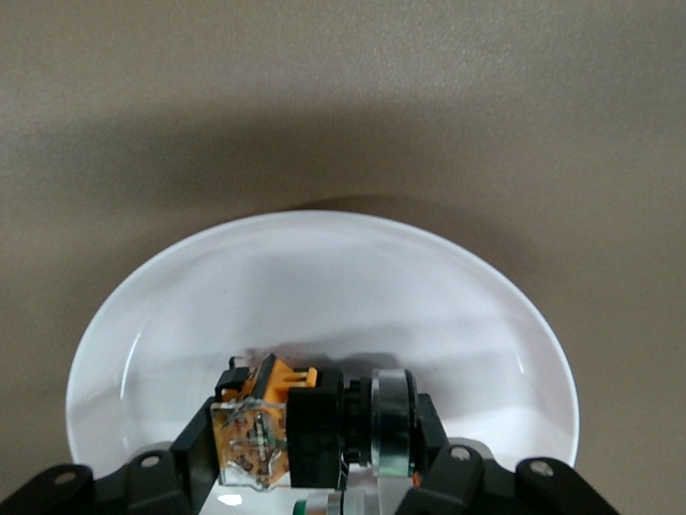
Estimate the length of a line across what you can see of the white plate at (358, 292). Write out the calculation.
Actual size ≈ 16.1 cm
Edges: (79, 346), (554, 337)
Apparent size = √((554 - 79)² + (346 - 337)²) = 475 px
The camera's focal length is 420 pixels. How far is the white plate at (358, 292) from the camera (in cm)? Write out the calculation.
Depth = focal length × actual size / apparent size = 420 × 16.1 / 475 = 14.2 cm
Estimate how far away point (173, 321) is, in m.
0.146
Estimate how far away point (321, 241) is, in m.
0.138
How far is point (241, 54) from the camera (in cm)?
12.5
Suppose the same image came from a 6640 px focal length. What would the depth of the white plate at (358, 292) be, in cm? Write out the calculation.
Depth = focal length × actual size / apparent size = 6640 × 16.1 / 475 = 225.1 cm
